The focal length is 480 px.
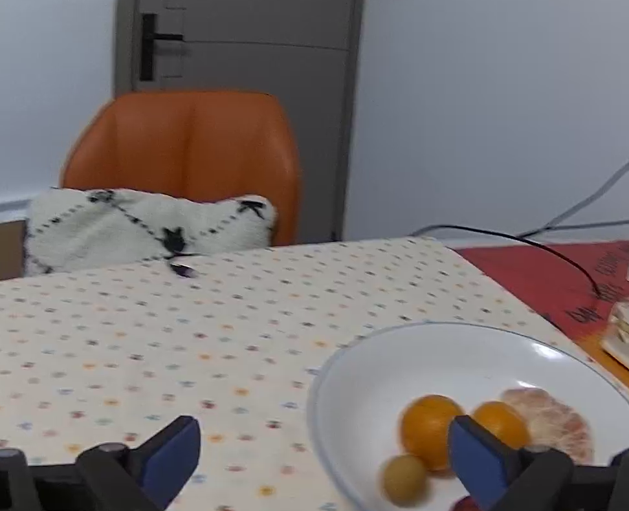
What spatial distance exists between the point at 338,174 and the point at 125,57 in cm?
94.3

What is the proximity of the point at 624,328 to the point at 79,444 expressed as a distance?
0.441 m

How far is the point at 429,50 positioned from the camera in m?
1.348

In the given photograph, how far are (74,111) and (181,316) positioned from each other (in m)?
1.379

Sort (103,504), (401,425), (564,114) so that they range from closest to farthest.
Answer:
1. (103,504)
2. (401,425)
3. (564,114)

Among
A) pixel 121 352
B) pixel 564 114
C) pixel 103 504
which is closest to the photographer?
pixel 103 504

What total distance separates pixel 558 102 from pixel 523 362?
2.789ft

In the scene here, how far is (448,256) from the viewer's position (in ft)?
1.851

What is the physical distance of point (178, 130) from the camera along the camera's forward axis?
3.032ft

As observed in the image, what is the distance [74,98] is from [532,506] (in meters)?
1.712

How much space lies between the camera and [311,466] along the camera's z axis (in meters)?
0.254

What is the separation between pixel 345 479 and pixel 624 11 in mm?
998

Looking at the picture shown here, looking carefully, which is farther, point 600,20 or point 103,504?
point 600,20

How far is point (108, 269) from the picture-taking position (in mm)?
479

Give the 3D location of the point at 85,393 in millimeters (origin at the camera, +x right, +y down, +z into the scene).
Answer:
(-158, 91, 295)

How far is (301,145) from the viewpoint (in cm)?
181.7

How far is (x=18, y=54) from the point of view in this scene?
1.289 m

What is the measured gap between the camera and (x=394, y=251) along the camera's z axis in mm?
568

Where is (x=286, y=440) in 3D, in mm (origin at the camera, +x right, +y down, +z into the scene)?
(-17, 110, 273)

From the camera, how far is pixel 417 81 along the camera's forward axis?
1.424 m

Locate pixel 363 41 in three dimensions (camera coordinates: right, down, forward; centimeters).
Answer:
(17.9, -81.7, 169.7)

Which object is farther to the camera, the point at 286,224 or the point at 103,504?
the point at 286,224

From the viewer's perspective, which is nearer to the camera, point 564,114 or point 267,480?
point 267,480
